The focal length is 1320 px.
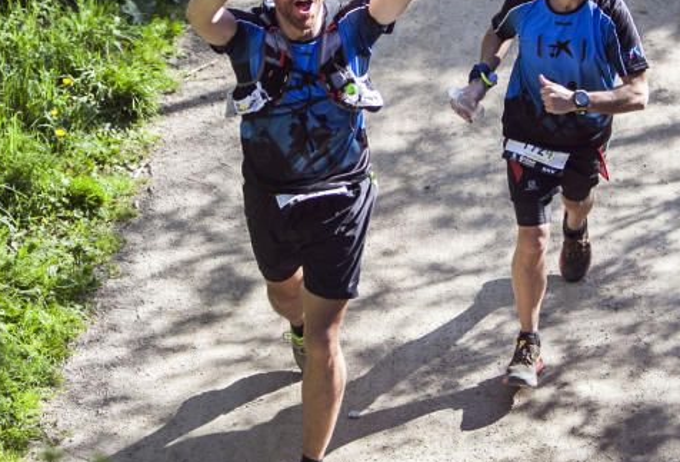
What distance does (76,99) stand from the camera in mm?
7643

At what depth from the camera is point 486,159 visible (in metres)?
7.54

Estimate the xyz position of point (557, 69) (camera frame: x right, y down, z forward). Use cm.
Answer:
(94, -69, 564)

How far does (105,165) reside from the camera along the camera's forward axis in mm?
7522

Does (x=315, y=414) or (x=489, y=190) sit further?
(x=489, y=190)

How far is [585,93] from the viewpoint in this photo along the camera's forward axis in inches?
216

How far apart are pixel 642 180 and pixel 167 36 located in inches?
122

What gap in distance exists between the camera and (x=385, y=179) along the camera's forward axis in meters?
7.44

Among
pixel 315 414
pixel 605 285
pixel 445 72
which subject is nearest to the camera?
pixel 315 414

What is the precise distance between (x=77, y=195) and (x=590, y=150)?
2.90 metres

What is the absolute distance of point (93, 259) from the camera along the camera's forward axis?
6.98m

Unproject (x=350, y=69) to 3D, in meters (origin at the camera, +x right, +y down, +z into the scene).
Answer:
(0.04, -0.65, 5.29)

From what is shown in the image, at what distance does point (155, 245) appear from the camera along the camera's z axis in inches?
280

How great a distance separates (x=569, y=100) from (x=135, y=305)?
2.58 meters

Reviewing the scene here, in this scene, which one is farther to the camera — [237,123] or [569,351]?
[237,123]

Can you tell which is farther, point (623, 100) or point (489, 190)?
point (489, 190)

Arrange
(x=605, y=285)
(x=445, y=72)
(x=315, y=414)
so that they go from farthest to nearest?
1. (x=445, y=72)
2. (x=605, y=285)
3. (x=315, y=414)

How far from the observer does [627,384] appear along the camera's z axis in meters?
6.22

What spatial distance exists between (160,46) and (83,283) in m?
1.99

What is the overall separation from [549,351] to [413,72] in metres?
2.32

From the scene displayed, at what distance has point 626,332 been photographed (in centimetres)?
649

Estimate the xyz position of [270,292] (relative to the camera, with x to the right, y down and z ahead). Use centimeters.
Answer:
(-31, 27, 599)

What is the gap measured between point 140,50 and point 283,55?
9.92ft
